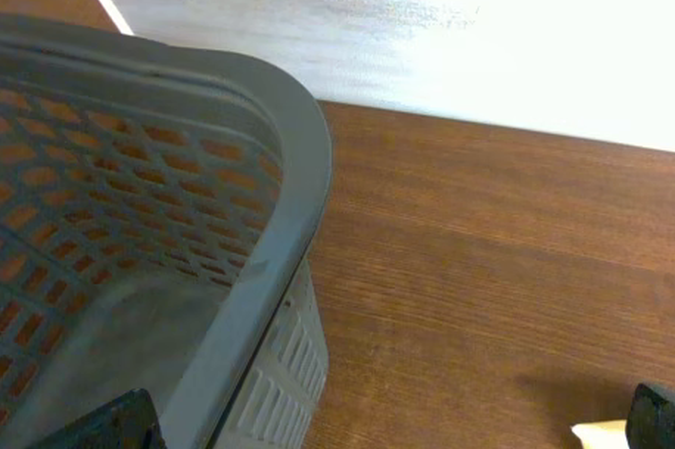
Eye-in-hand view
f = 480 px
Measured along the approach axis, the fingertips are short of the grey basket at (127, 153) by 22.1 centimetres.
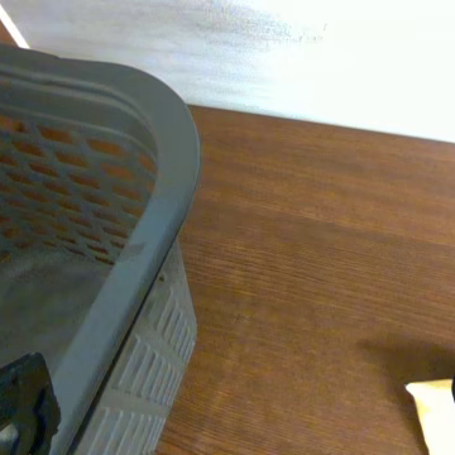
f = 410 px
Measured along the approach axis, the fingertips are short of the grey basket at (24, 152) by 21.8 centimetres.
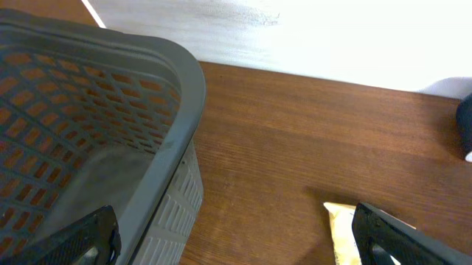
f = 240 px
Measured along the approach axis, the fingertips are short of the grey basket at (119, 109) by 22.8 centimetres.
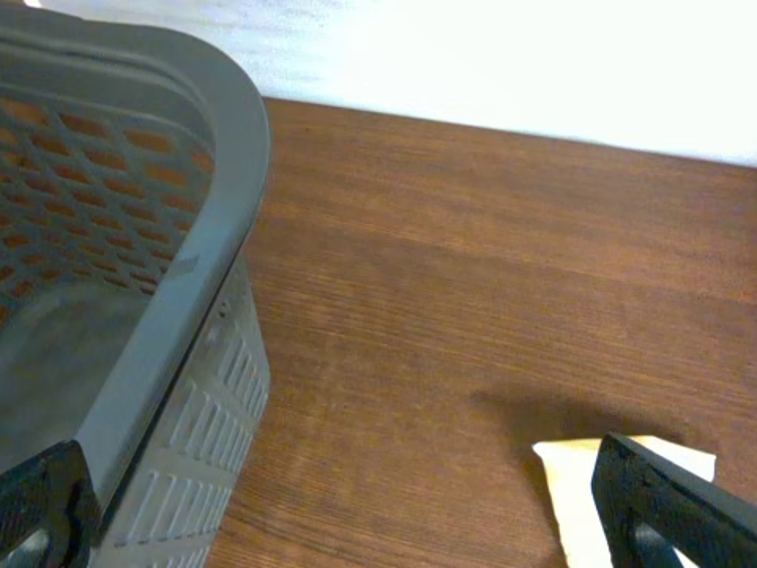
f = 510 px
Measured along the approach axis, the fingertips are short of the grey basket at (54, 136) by 20.1 centimetres.
